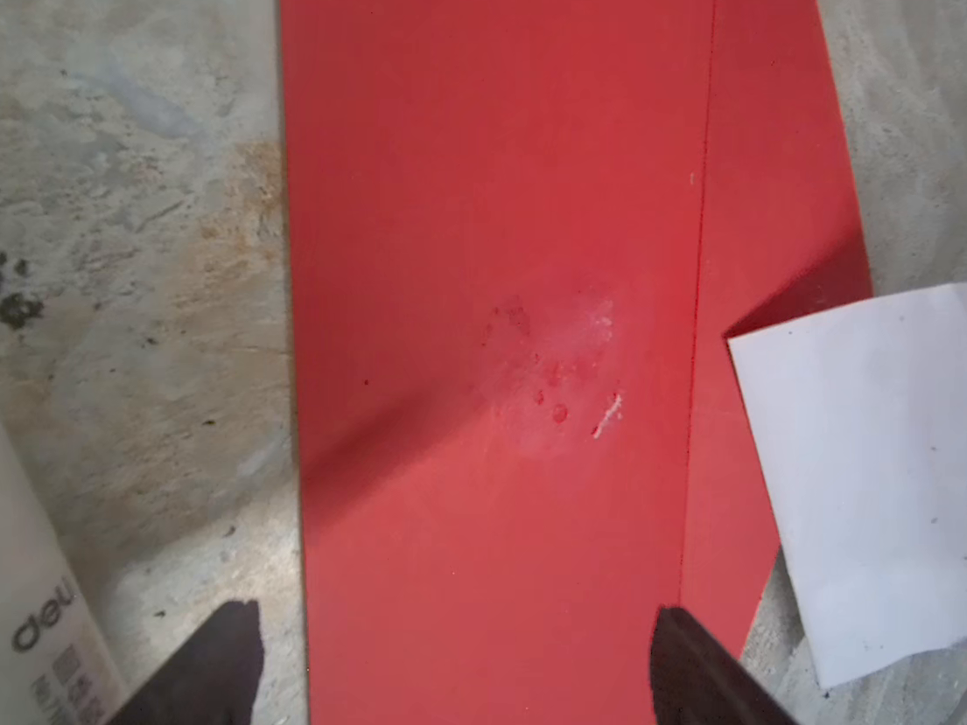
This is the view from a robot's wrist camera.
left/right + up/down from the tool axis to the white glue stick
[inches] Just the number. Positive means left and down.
[2.5, 0.1]
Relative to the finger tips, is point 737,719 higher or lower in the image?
lower
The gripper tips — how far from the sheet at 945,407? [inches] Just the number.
6.0
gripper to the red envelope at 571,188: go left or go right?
right
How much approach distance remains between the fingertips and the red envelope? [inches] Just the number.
2.8
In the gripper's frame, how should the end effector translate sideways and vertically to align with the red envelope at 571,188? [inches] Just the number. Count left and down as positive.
[-1.1, -1.8]
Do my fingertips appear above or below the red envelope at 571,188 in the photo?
below
